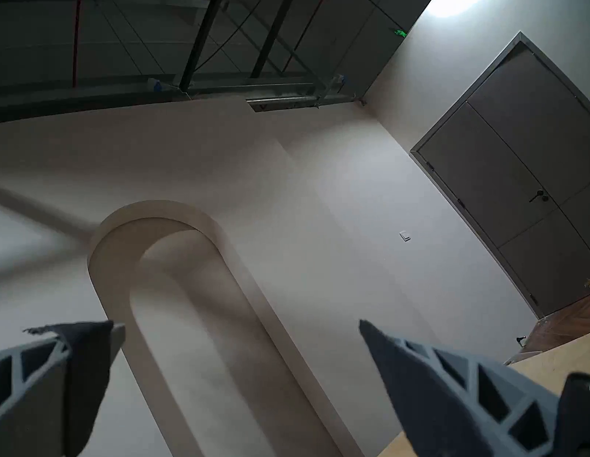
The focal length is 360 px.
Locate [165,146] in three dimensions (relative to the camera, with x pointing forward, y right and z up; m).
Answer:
(2.215, -0.822, 0.536)

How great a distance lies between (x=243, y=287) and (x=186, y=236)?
47.5 centimetres

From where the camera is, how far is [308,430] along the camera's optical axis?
1803 millimetres

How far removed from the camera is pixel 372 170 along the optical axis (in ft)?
11.347

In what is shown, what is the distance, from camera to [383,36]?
16.023 ft

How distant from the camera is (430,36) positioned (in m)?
3.446

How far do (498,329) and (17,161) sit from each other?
144.76 inches

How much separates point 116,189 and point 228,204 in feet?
2.178

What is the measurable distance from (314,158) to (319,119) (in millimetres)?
614

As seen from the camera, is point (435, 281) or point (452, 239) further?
point (452, 239)

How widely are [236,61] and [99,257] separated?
10.666ft

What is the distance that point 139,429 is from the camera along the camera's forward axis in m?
1.300

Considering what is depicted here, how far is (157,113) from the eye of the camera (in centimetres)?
235.7

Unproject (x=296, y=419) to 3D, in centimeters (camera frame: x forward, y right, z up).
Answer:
(181.1, 2.2, -99.4)

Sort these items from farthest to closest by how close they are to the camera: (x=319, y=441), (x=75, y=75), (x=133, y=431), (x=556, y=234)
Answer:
(x=75, y=75) → (x=556, y=234) → (x=319, y=441) → (x=133, y=431)

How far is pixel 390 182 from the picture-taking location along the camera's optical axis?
347.1 centimetres

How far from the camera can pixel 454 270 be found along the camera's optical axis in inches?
124.36

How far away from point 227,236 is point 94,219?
0.731m

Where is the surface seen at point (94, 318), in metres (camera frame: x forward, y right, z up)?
(1.442, -0.875, -0.403)

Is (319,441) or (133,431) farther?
(319,441)

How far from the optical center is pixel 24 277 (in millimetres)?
1385

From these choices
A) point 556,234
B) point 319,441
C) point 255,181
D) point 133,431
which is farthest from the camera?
point 556,234

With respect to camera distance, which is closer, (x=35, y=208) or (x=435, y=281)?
(x=35, y=208)
